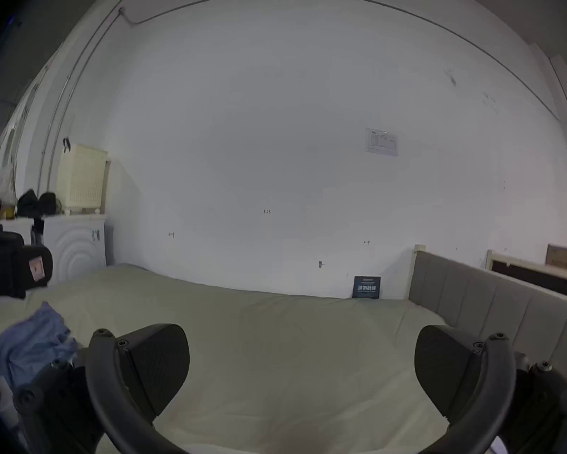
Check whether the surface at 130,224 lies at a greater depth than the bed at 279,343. yes
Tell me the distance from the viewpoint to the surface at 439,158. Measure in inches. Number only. 41.7
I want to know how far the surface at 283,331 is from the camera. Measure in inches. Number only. 28.2
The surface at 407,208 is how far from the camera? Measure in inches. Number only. 43.5
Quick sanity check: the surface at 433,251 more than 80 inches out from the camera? no
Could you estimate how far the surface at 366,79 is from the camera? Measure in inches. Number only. 42.2
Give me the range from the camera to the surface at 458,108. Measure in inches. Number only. 39.4
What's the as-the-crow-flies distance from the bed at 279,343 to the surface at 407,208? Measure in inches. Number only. 41.7
